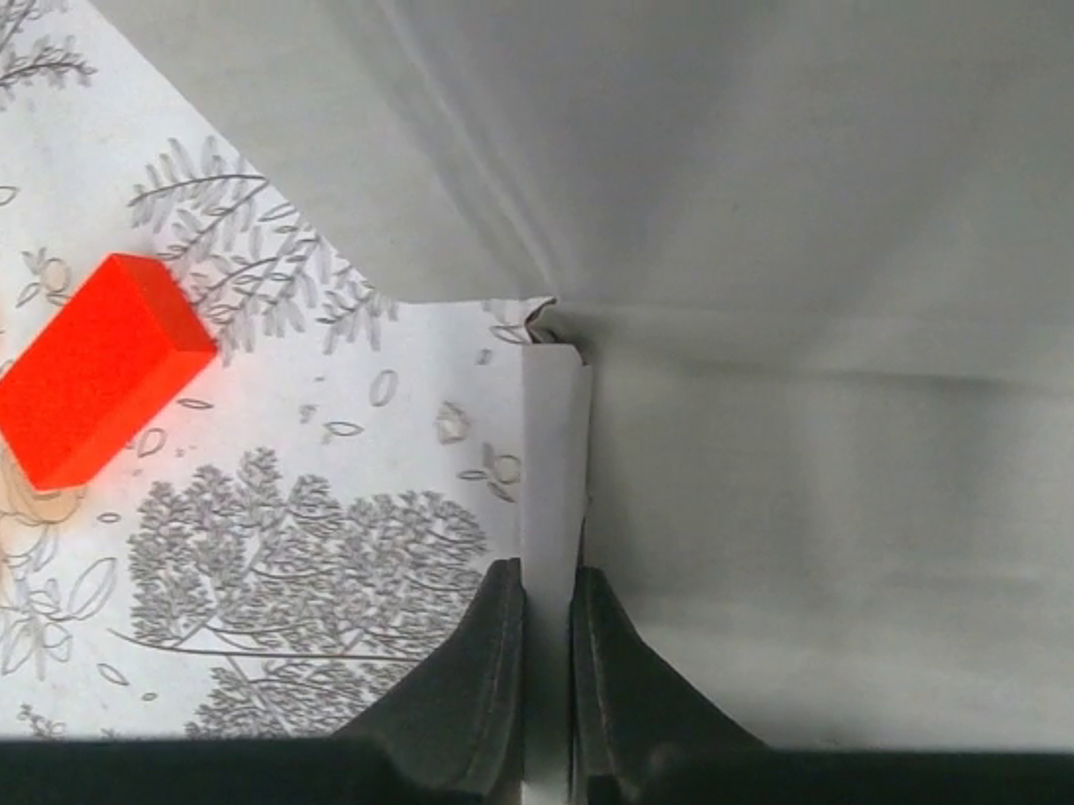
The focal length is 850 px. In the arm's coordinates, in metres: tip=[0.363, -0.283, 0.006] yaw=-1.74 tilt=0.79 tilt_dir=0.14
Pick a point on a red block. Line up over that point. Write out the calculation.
Red block: at (122, 344)
Going straight down, the gripper lands at: (564, 580)
Offset right in the image ≈ -0.089 m
Offset up in the image ≈ 0.043 m
Image right, in the arm's axes = (cos(yaw), sin(yaw)) = (cos(-1.74), sin(-1.74)) = (-0.168, -0.986)
Image up, in the arm's axes = (-sin(yaw), cos(yaw)) = (0.986, -0.168)
Move = offset right * image right + offset up * image up = -0.089 * (-0.168, -0.986) + 0.043 * (0.986, -0.168) = (0.057, 0.081) m
Target = tip + move = (0.363, -0.283) + (0.057, 0.081) = (0.420, -0.202) m
Distance to move = sqrt(0.057^2 + 0.081^2) = 0.099 m
Lined up before moving (within 0.02 m)? 0.099 >= 0.02, so no
